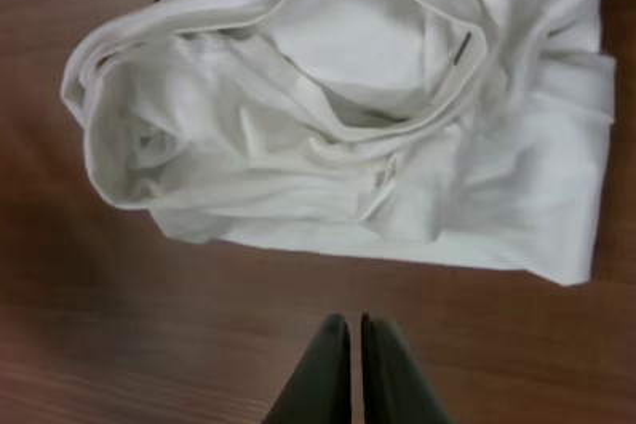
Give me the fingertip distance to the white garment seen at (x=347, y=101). approx. 12.6 cm
